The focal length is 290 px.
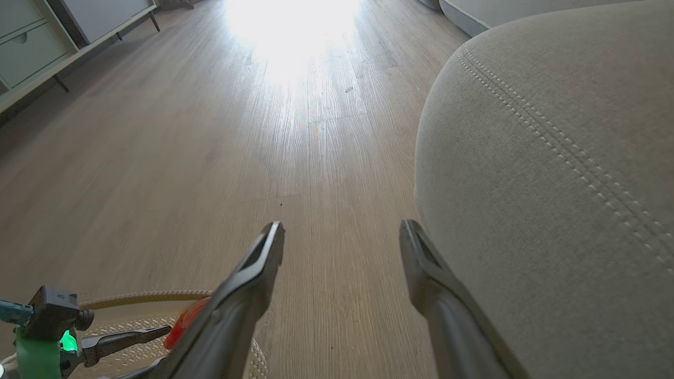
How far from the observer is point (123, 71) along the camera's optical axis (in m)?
1.564

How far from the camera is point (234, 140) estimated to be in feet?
2.902

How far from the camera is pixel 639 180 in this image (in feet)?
0.443

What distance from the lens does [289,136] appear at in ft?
2.797

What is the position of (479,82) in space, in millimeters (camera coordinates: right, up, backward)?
(124, 93, -250)

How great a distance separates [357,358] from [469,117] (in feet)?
1.167

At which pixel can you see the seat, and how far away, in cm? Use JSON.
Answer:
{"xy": [550, 147], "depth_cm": 17.6}

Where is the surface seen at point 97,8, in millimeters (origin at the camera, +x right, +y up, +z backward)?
(-1288, 973, -1487)

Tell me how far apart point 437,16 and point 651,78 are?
5.000 ft

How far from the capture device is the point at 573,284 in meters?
0.150

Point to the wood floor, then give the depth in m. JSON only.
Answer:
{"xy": [228, 118], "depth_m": 0.986}

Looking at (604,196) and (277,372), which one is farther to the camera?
(277,372)

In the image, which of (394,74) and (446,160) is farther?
(394,74)

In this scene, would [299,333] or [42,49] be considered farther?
[42,49]

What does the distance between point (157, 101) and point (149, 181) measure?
1.885 feet

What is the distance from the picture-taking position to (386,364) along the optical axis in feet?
1.334

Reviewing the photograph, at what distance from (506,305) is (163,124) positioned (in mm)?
1158

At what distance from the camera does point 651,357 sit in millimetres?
113

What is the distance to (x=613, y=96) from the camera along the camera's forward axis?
0.167 meters
